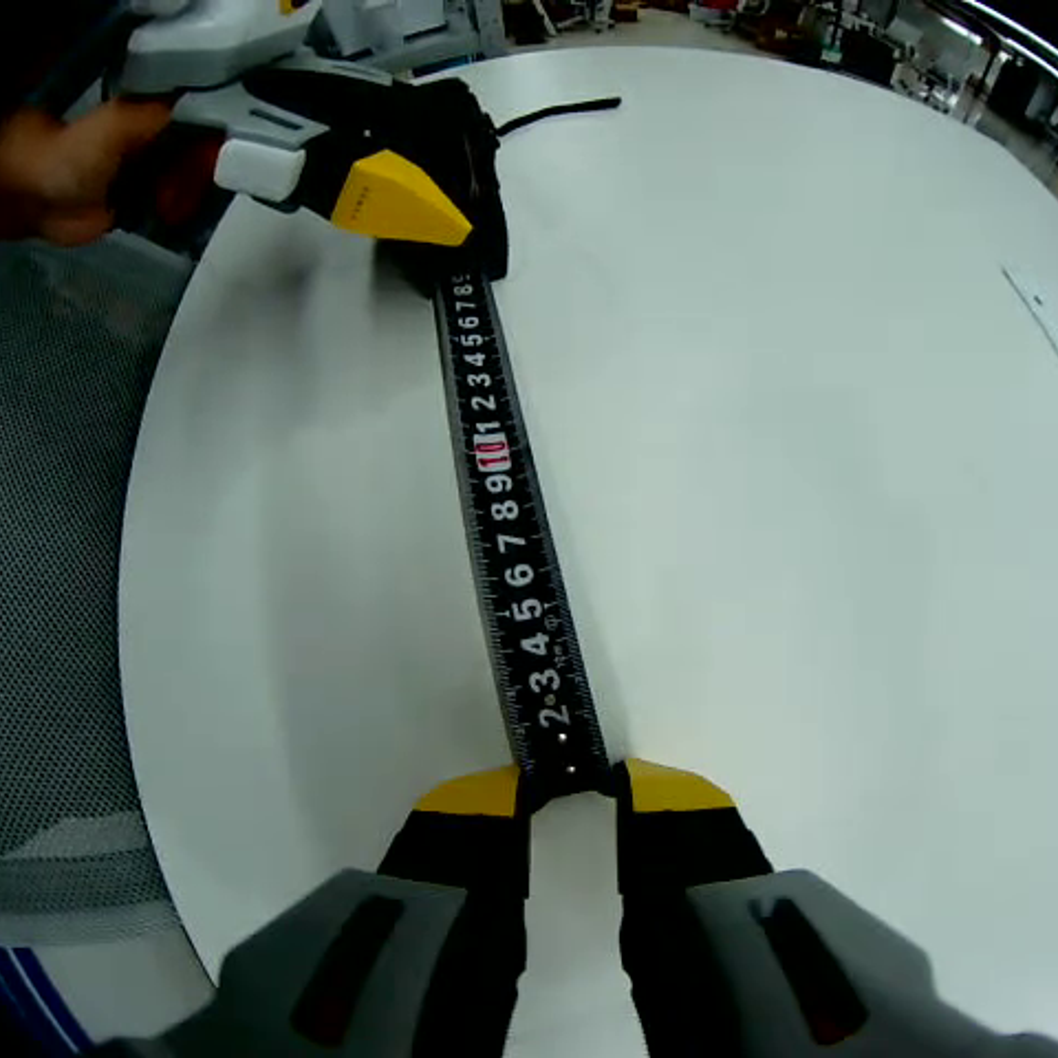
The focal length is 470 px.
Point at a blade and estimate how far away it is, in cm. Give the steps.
Location: (514, 530)
Edge pixels: (469, 537), (542, 519)
Apparent size = √((542 - 469)² + (537 - 519)²) = 75 px
Real size ≈ 2.0 cm
Depth = focal length · real size / apparent size = 470 · 2.0 / 75 = 12.5 cm
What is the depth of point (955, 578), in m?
0.131
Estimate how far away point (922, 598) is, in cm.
13.0
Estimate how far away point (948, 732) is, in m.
0.117
